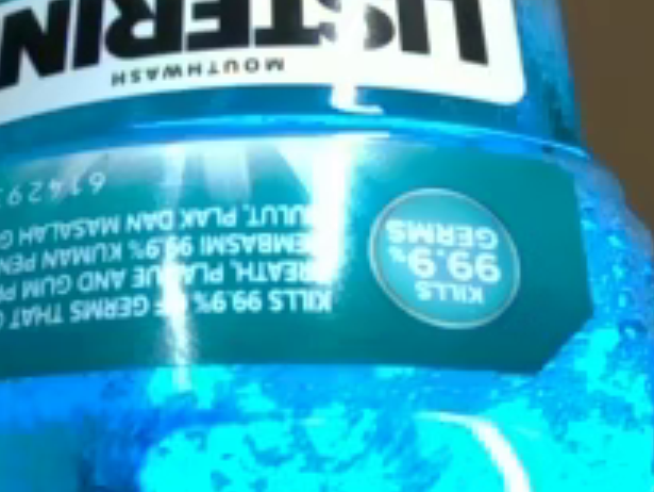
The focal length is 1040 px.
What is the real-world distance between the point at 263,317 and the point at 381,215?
0.039 feet

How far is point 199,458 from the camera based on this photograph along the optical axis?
2.77 inches

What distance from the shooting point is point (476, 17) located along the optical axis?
0.301 ft

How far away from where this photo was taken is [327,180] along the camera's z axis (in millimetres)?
77

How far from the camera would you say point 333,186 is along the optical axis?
77 mm

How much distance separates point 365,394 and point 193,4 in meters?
0.036

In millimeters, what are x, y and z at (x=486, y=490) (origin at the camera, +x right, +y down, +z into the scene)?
(11, 17, 74)

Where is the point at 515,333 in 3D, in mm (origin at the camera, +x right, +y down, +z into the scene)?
(14, 7, 77)

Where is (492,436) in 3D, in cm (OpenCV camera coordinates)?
(1.2, 1.4, 7.5)

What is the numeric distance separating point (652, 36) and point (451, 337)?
0.209 metres

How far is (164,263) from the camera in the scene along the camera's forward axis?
7.4 cm

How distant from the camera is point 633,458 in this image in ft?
0.264

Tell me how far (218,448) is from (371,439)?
1.1cm

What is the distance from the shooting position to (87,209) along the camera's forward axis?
0.076m

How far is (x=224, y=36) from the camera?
3.31 inches

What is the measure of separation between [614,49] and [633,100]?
14mm

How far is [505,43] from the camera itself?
0.092m
